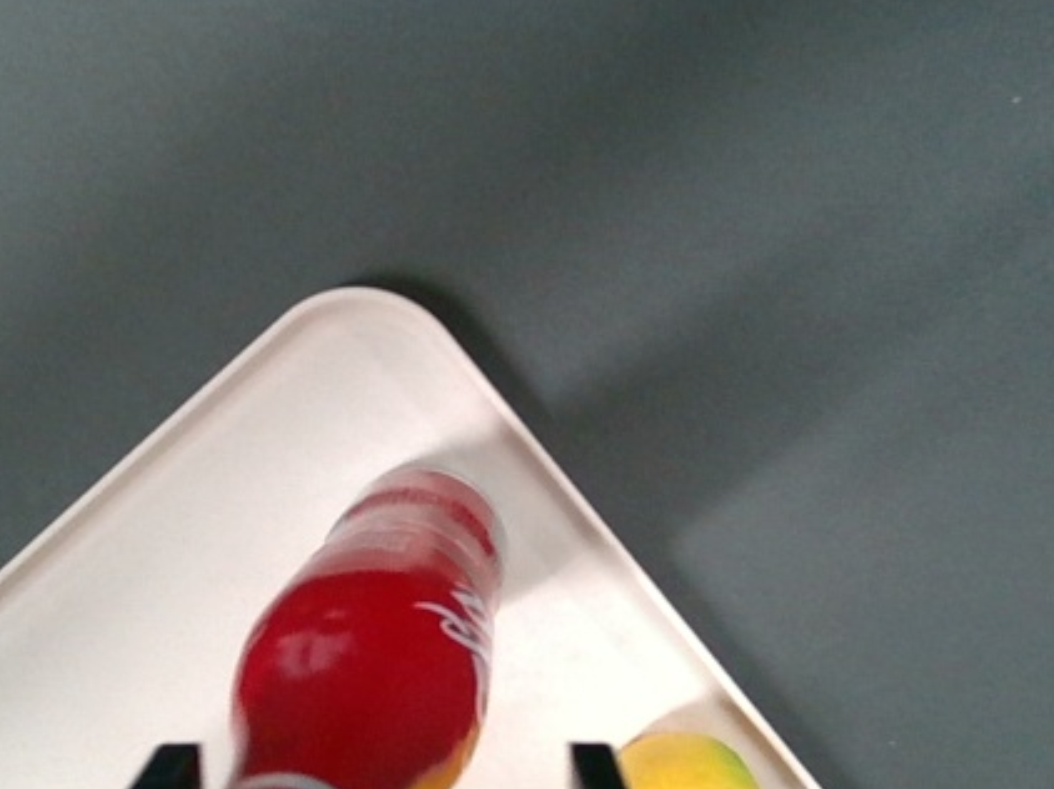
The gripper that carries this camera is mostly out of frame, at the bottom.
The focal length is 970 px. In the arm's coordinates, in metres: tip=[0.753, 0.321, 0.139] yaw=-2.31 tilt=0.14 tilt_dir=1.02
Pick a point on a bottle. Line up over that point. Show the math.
Bottle: at (363, 667)
Where the gripper would land: (372, 786)
Error right in the picture ≈ -0.004 m
Error up in the picture ≈ 0.015 m
Picture right, in the arm's axes = (cos(yaw), sin(yaw)) = (cos(-2.31), sin(-2.31)) = (-0.674, -0.739)
Picture up, in the arm's axes = (-sin(yaw), cos(yaw)) = (0.739, -0.674)
Move = error right × picture right + error up × picture up = -0.004 × (-0.674, -0.739) + 0.015 × (0.739, -0.674) = (0.014, -0.007) m
New position = tip + move = (0.753, 0.321) + (0.014, -0.007) = (0.767, 0.314) m
Distance to move = √(0.014² + (-0.007)²) = 0.016 m
Lined up already (within 0.02 m)? 0.016 < 0.02, so yes
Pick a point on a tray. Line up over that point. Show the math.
Tray: at (3, 735)
Where the gripper would land: (372, 786)
Error right in the picture ≈ -0.165 m
Error up in the picture ≈ -0.070 m, ignoring height (the point only appears above the landing spot because of the viewpoint)
Picture right, in the arm's axes = (cos(yaw), sin(yaw)) = (cos(-2.31), sin(-2.31)) = (-0.674, -0.739)
Picture up, in the arm's axes = (-sin(yaw), cos(yaw)) = (0.739, -0.674)
Move = error right × picture right + error up × picture up = -0.165 × (-0.674, -0.739) + (-0.070) × (0.739, -0.674) = (0.059, 0.169) m
New position = tip + move = (0.753, 0.321) + (0.059, 0.169) = (0.812, 0.490) m
Distance to move = √(0.059² + 0.169²) = 0.179 m
Lined up already (within 0.02 m)? 0.179 ≥ 0.02, so no
